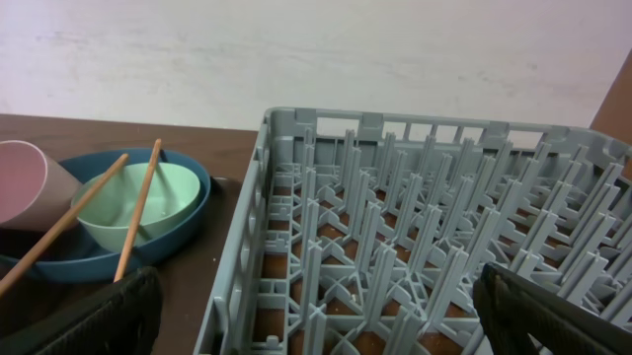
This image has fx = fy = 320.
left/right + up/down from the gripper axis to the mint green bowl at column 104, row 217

To line the gripper up with the mint green bowl at column 104, row 217 in its own frame, it should move 22.4 centimetres to the left and 11.0 centimetres down.

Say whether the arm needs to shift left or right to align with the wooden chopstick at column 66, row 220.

Left, no doubt.

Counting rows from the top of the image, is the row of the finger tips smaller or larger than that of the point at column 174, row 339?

The row number is smaller for the finger tips.

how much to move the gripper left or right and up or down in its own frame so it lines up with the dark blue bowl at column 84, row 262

To line the gripper up with the dark blue bowl at column 84, row 262 in its own frame, it should move 18.1 centimetres to the left and 9.5 centimetres down.

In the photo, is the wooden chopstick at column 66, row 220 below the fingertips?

No.

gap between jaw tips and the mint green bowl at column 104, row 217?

I'd put it at 33.1 centimetres.

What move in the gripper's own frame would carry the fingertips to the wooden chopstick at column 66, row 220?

You'd move 21.3 centimetres to the left, 7.7 centimetres down and 15.9 centimetres forward.

